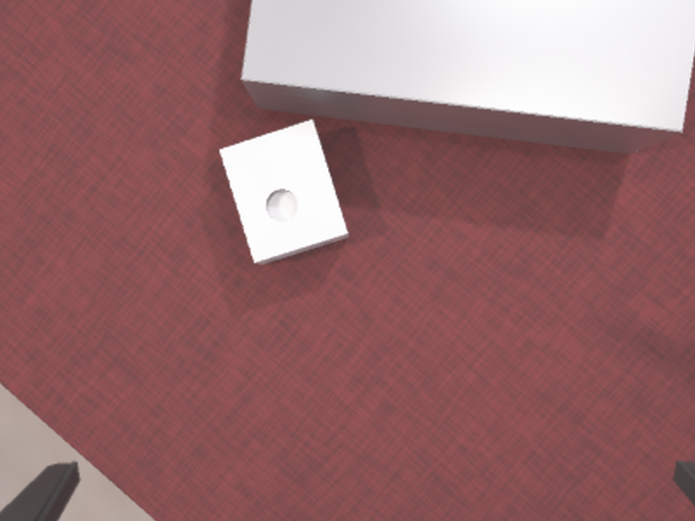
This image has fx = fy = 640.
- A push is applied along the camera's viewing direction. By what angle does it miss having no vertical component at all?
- 89 deg
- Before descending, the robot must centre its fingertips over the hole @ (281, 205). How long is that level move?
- 8.1cm
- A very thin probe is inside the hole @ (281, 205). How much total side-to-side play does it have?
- 1.7cm
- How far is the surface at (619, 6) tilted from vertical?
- 90 deg
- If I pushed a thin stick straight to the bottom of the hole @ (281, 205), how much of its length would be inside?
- 1.0cm
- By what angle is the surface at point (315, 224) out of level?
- 0 deg
